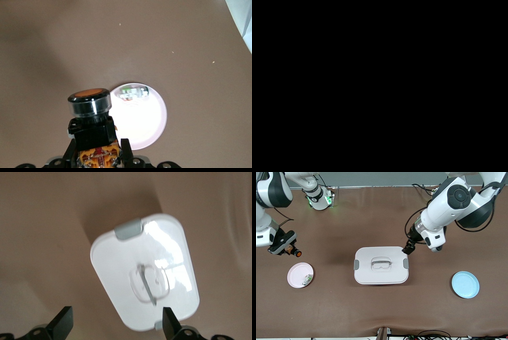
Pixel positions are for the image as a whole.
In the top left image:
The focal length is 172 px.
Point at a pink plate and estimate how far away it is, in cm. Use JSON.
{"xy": [150, 120], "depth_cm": 48.5}
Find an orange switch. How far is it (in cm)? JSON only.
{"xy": [90, 120], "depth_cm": 13.7}
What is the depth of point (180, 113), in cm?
49.7
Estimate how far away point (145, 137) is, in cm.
48.5
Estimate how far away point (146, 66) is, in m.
0.475
